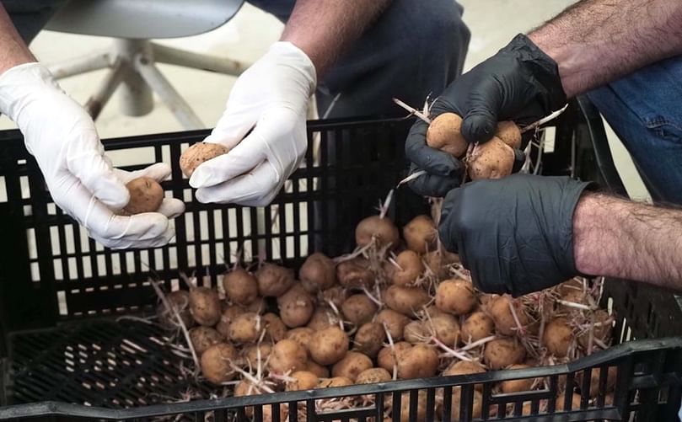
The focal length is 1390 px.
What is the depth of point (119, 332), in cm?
154.9
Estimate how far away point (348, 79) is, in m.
1.690
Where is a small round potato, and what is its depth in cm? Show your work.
Pixel: (199, 156)
Edges: (179, 166), (221, 145)
Size in the image = sqrt((221 - 179)^2 + (166 - 145)^2) = 47 px
True size: about 4.4 cm
Distance from the camera = focal length * true size / size in the image = 1390 * 4.4 / 47 = 130.1 cm
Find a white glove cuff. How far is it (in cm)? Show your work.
Pixel: (295, 61)
Edges: (274, 43), (316, 81)
Size in the image = sqrt((316 - 274)^2 + (81 - 43)^2) = 57 px
True size: about 5.9 cm
Distance from the camera = focal length * true size / size in the image = 1390 * 5.9 / 57 = 143.9 cm
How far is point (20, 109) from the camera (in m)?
1.361
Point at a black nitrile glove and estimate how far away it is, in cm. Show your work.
Pixel: (487, 105)
Edges: (410, 183), (546, 55)
Size in the image = sqrt((546 - 410)^2 + (183 - 55)^2) = 187 px
True size: about 18.1 cm
Distance from the camera = focal length * true size / size in the image = 1390 * 18.1 / 187 = 134.5 cm
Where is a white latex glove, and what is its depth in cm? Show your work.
Pixel: (269, 136)
Edges: (227, 201), (298, 48)
Size in the image = sqrt((298 - 227)^2 + (201 - 48)^2) = 169 px
True size: about 16.6 cm
Distance from the camera = focal length * true size / size in the image = 1390 * 16.6 / 169 = 136.5 cm
